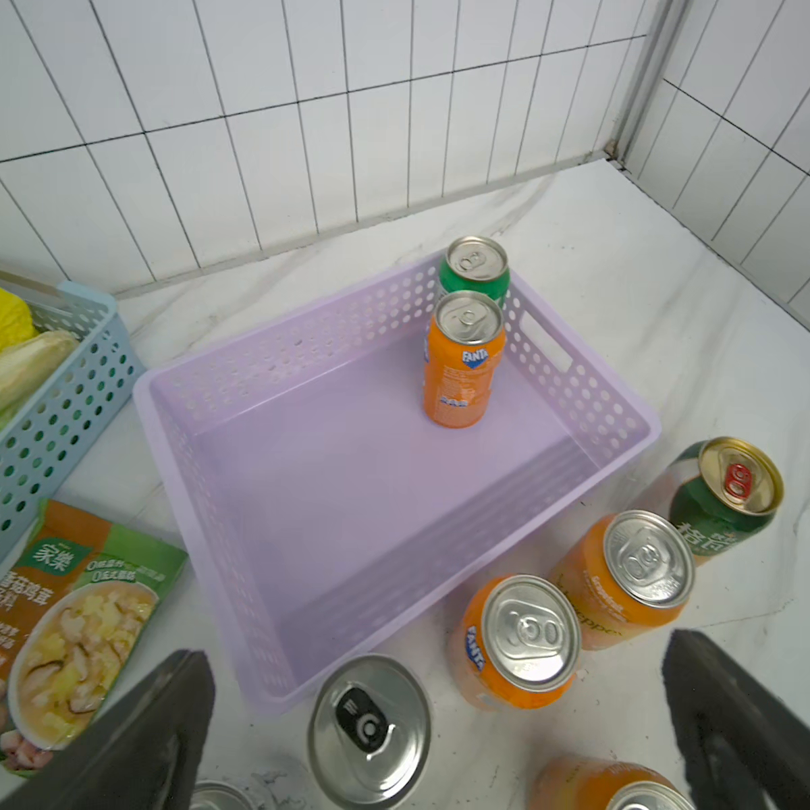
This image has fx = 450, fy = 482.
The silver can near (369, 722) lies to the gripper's left.
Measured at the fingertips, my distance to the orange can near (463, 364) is 10.8 inches.
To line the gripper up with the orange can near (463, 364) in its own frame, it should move 1.6 inches right and 1.7 inches down.
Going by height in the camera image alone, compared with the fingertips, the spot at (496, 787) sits lower.
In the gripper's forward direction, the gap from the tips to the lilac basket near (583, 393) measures 11.8 inches.
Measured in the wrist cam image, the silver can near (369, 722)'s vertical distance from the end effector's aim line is 4.4 inches down.
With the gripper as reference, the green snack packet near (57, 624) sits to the left.
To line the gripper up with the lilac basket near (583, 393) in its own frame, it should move 5.9 inches right and 3.2 inches down.
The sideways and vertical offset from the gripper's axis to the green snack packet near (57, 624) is 9.9 inches left and 7.3 inches down.
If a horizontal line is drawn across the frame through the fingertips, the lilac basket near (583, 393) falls above it.
